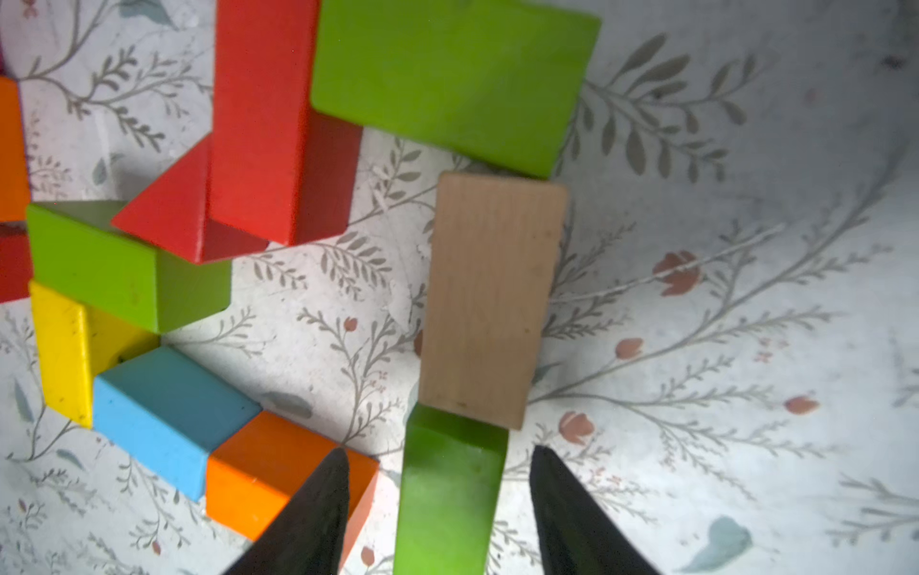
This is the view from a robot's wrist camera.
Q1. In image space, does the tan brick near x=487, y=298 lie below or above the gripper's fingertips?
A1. above

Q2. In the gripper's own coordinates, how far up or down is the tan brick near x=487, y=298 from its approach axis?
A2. 4.8 cm up

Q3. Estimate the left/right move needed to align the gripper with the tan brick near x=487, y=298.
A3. 1.0 cm right

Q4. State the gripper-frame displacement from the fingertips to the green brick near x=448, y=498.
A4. 0.0 cm right; 0.9 cm down; 0.4 cm back

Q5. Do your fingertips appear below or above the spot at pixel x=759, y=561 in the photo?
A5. above

